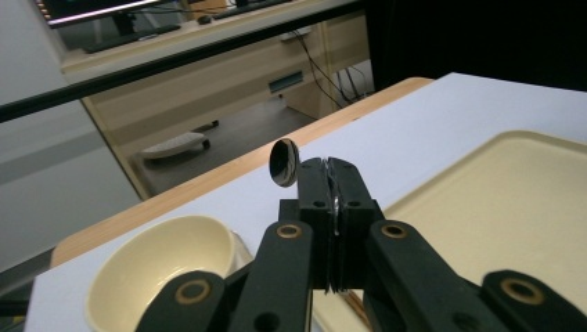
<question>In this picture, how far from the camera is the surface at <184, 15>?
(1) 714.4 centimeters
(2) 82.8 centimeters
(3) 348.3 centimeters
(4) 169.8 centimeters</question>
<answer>4</answer>
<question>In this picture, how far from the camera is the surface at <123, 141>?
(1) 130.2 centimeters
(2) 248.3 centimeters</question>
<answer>1</answer>
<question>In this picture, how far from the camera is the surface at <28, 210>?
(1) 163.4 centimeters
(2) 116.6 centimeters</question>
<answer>2</answer>
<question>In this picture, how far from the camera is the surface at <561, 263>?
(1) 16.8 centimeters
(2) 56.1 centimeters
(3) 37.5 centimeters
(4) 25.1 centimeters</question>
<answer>4</answer>
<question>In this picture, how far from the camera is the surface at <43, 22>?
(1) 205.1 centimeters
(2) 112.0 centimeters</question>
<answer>2</answer>
